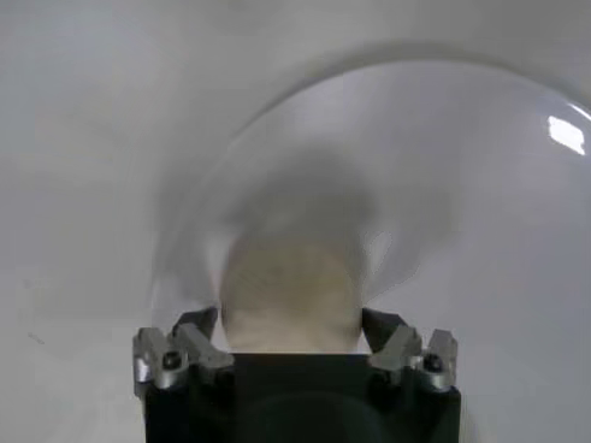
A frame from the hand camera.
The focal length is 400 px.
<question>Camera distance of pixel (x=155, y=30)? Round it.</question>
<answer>24 centimeters, roughly.</answer>
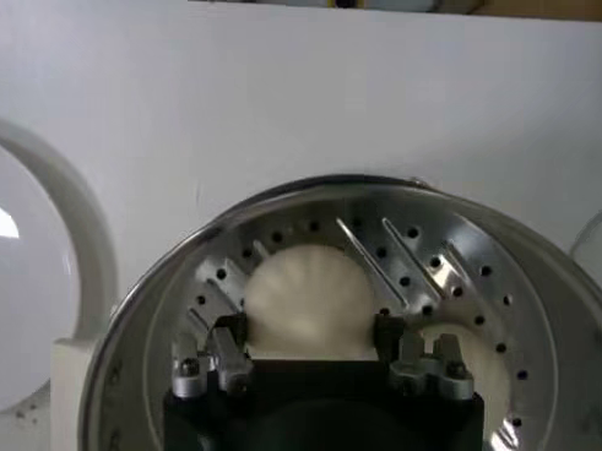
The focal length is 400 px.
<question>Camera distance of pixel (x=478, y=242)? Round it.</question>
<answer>25 centimeters, roughly.</answer>
